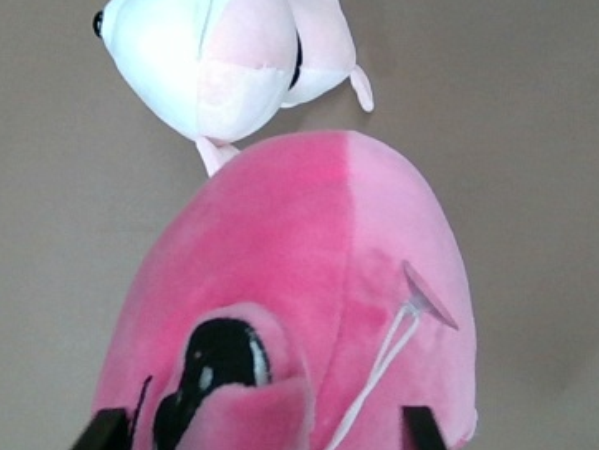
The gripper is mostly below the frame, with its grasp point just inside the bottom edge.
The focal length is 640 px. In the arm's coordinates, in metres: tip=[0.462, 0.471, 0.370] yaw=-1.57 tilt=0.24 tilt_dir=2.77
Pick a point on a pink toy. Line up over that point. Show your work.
Pink toy: at (297, 310)
Going straight down, the gripper lands at: (264, 430)
Error right in the image: about 0.009 m
Error up in the image: about 0.035 m
Image right, in the arm's axes = (cos(yaw), sin(yaw)) = (cos(-1.57), sin(-1.57)) = (0.001, -1.000)
Image up, in the arm's axes = (-sin(yaw), cos(yaw)) = (1.000, 0.001)
Move = error right * image right + error up * image up = 0.009 * (0.001, -1.000) + 0.035 * (1.000, 0.001) = (0.035, -0.009) m
Target = tip + move = (0.462, 0.471) + (0.035, -0.009) = (0.497, 0.462) m
Distance to move = sqrt(0.035^2 + (-0.009)^2) = 0.036 m
Lined up before moving (within 0.02 m)? 0.036 >= 0.02, so no
